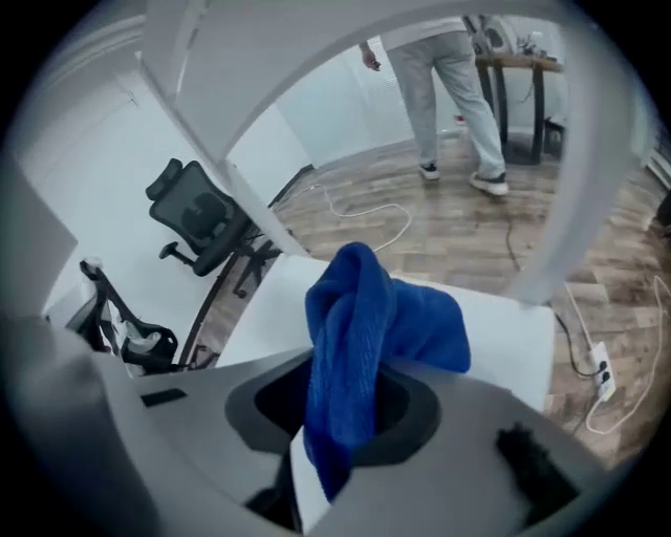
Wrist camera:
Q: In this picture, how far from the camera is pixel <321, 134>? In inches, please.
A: 69.8in.
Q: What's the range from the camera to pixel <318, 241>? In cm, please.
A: Roughly 104.9cm from the viewpoint.
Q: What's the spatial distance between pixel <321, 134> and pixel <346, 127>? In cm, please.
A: roughly 37.4cm
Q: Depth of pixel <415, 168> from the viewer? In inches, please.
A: 42.1in.
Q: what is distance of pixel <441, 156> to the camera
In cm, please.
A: Close to 102.5cm.
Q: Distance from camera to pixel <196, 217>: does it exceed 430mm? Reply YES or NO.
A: YES
